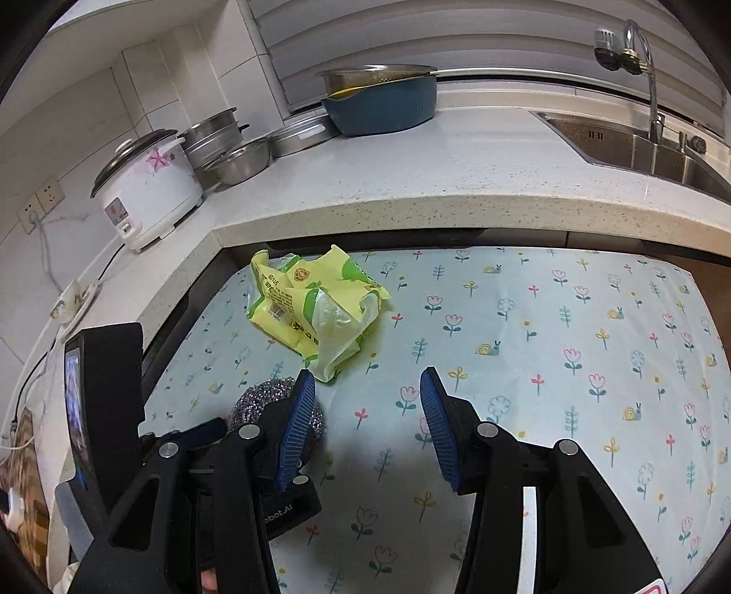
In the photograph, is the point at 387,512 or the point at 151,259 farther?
the point at 151,259

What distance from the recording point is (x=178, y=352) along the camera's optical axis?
1.079 ft

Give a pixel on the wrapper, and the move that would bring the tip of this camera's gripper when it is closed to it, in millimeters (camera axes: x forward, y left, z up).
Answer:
[315, 306], offset (51, 34, 37)

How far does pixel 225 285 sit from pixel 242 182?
304 mm

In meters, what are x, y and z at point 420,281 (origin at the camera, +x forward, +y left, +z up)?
(0.285, -0.054, 0.026)

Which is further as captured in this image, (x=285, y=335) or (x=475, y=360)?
(x=285, y=335)

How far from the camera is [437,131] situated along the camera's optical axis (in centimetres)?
44.9

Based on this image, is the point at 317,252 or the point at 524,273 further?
the point at 317,252

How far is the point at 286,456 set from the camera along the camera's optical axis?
0.074 m

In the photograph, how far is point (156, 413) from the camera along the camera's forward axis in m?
0.261

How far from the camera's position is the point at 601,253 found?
23.5 cm

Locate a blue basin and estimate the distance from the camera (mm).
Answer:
[378, 104], 454 mm

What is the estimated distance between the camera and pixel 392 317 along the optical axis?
26.3 centimetres

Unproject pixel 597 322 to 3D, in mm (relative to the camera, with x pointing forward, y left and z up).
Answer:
(188, -201, -13)

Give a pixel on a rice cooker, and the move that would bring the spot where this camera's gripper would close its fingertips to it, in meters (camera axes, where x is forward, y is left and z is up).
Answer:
[145,191], offset (0.277, 0.449, 0.271)

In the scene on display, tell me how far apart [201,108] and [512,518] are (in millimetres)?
1175

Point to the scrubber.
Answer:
(260, 398)

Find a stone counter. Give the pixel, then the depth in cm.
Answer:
(457, 182), 27.6 cm

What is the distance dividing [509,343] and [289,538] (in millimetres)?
224

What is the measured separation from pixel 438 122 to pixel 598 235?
437 millimetres

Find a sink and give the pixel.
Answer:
(640,151)

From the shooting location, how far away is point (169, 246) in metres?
0.429

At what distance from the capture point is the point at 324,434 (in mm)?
200
